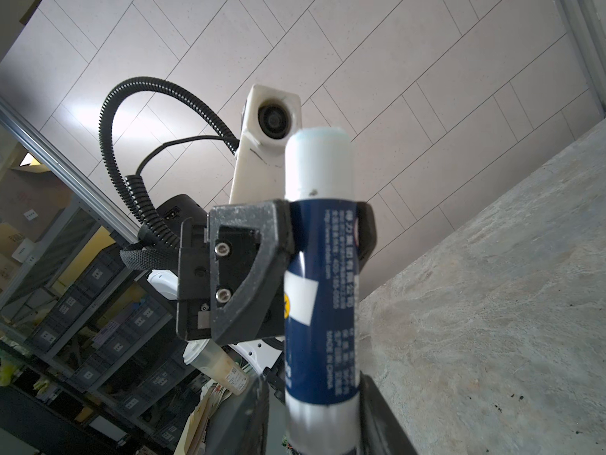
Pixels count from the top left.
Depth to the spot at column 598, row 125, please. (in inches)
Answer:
Depth: 19.9 inches.
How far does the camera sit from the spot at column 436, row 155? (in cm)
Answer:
Roughly 61.0 centimeters.
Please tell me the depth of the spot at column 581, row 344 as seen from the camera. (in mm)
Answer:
I'd estimate 267 millimeters.
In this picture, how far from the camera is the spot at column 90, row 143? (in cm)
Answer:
The camera is 67.8 centimeters from the spot at column 90, row 143.
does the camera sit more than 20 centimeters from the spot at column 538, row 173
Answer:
yep
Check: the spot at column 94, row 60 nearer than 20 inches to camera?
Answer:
nope
